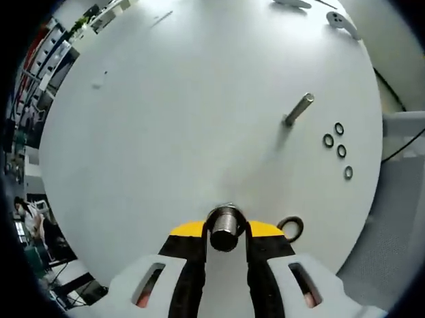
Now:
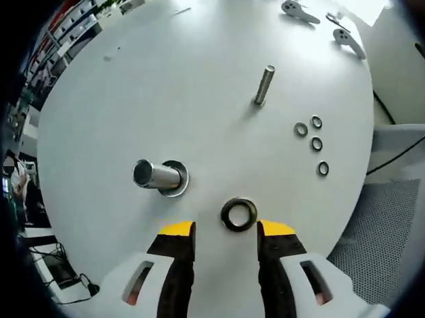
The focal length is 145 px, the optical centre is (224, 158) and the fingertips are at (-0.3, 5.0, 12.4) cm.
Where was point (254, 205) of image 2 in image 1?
[302, 219]
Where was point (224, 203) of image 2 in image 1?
[277, 223]
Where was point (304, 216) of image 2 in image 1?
[337, 217]
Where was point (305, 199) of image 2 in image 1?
[337, 203]
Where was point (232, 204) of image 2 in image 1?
[285, 221]
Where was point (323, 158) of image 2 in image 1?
[347, 163]
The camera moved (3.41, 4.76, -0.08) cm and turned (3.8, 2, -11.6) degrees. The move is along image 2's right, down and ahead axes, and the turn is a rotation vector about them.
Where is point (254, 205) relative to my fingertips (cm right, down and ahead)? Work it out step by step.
Match in image 1: (302, 219)
Lens distortion: too large to triangulate
Estimated depth ≈ 13.5 cm
Right of the camera ≈ 2.9 cm
Down from the camera ≈ 4.6 cm
Offset = (right, down, depth) - fingertips = (2.9, 4.6, 13.5) - (-0.3, 5.0, 12.4) = (3.2, -0.4, 1.1) cm
Between the fingers? maybe
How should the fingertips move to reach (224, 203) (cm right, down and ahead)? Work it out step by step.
Match in image 1: (277, 223)
Lens distortion: too large to triangulate
Estimated depth ≈ 13.8 cm
Right of the camera ≈ -0.1 cm
Down from the camera ≈ 4.4 cm
Offset = (right, down, depth) - fingertips = (-0.1, 4.4, 13.8) - (-0.3, 5.0, 12.4) = (0.2, -0.6, 1.4) cm
Between the fingers? maybe
